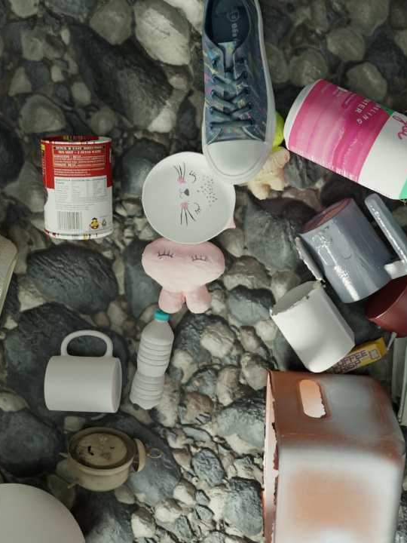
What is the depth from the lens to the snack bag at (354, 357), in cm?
92.5
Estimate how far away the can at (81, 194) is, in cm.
85.9
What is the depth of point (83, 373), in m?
0.909
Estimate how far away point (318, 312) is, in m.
0.841
